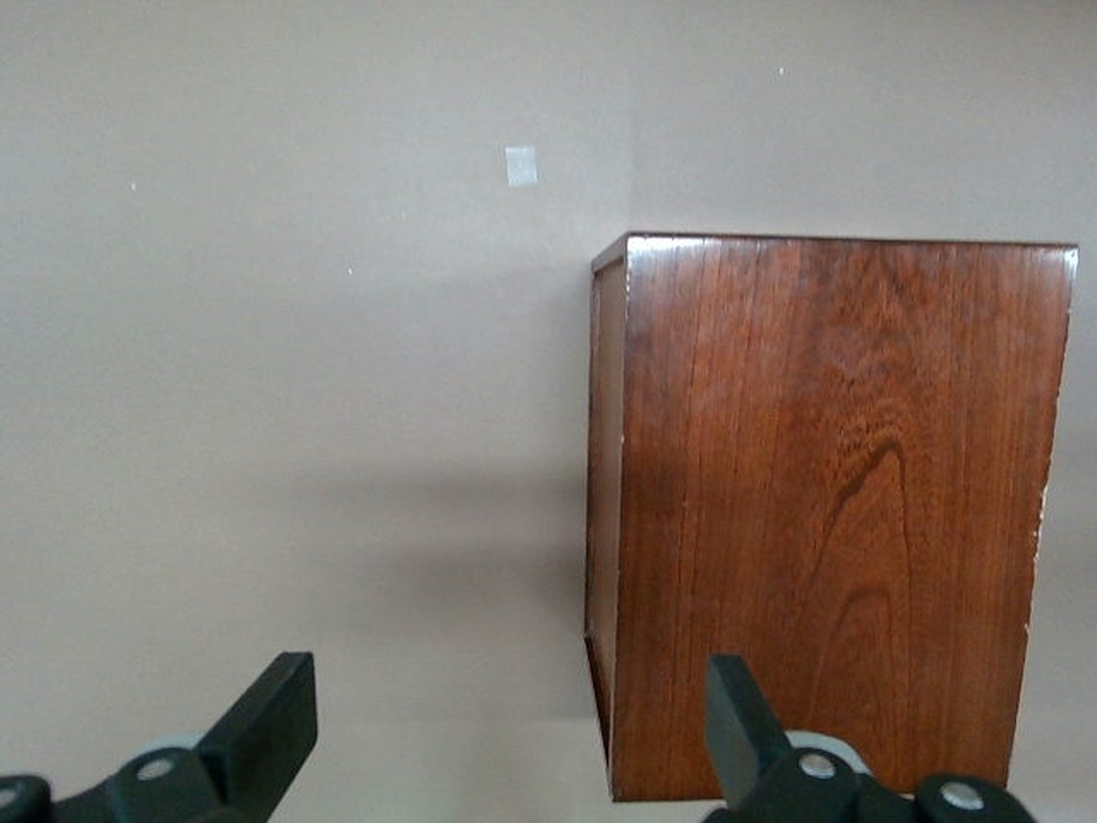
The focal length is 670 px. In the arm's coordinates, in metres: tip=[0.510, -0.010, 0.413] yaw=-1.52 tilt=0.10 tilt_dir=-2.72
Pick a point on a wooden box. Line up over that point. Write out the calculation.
Wooden box: pixel (825, 412)
Going straight down, the gripper lands at: (524, 404)
Gap right in the image ≈ 0.173 m
Gap up in the image ≈ 0.023 m
Image right, in the arm's axes = (cos(yaw), sin(yaw)) = (cos(-1.52), sin(-1.52)) = (0.051, -0.999)
Image up, in the arm's axes = (-sin(yaw), cos(yaw)) = (0.999, 0.051)
Move = gap right × image right + gap up × image up = 0.173 × (0.051, -0.999) + 0.023 × (0.999, 0.051) = (0.032, -0.172) m
Target = tip + move = (0.510, -0.010) + (0.032, -0.172) = (0.542, -0.182) m
Distance to move = √(0.032² + (-0.172)²) = 0.175 m
Lined up to begin with (within 0.02 m)? 0.175 ≥ 0.02, so no
